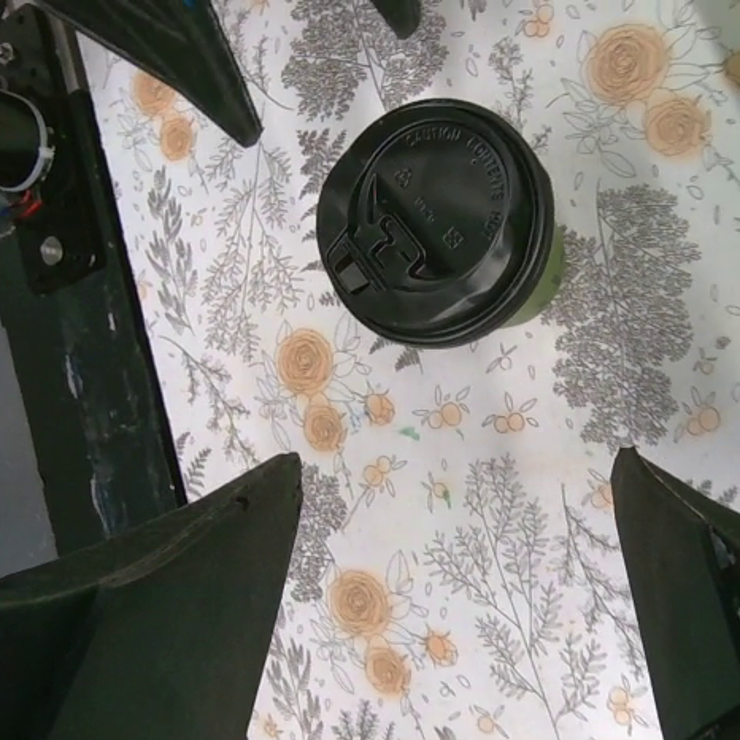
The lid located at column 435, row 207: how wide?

Roughly 3.3 inches

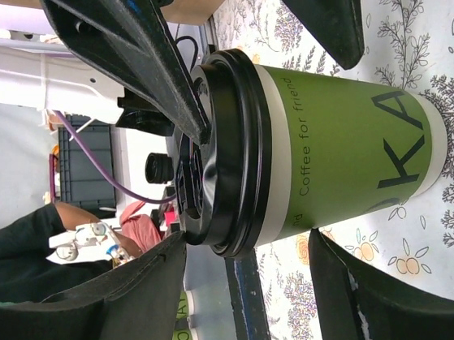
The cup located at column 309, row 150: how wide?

Roughly 2.7 inches

